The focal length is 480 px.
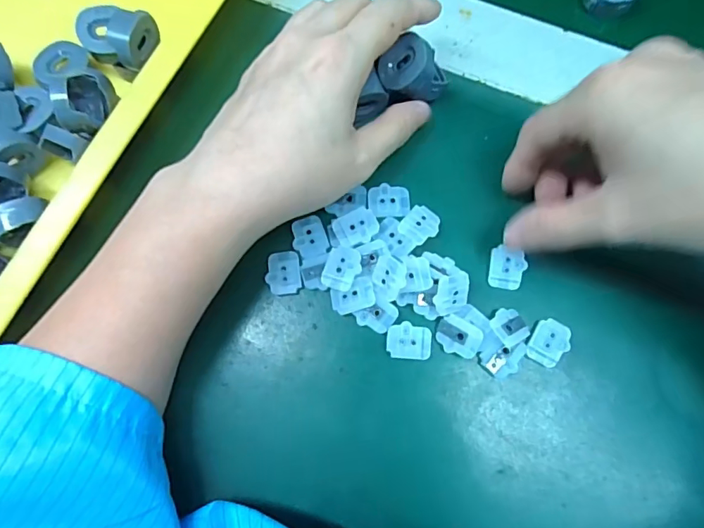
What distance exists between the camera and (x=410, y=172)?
258 millimetres

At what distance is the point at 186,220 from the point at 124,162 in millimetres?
90

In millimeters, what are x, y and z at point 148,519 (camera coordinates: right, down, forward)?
(-80, 101, 192)

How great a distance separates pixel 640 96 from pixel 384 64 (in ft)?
0.413

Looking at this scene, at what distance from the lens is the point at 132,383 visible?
19.1cm

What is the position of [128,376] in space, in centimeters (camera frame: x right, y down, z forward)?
(-8.7, 4.4, 18.8)

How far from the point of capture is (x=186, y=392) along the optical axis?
9.14 inches

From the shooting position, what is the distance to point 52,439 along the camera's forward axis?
0.562 feet

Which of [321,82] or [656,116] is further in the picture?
[321,82]

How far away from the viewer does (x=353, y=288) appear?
0.238 meters

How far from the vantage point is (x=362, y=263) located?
24.1 centimetres

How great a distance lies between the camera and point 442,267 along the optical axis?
234 mm

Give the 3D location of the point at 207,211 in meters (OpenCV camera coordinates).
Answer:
(-0.058, -0.021, 0.195)

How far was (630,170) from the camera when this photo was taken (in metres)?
0.166

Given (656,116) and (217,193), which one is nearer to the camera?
(656,116)

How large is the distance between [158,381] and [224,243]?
6.7cm

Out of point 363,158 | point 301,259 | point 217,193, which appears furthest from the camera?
point 301,259

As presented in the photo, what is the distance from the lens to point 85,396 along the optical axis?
0.180m

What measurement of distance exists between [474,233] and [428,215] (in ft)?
0.092

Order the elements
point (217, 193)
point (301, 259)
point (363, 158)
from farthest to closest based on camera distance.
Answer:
1. point (301, 259)
2. point (363, 158)
3. point (217, 193)

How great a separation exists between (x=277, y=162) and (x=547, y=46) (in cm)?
17.8

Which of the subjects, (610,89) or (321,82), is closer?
(610,89)

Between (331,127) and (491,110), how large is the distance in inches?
4.23
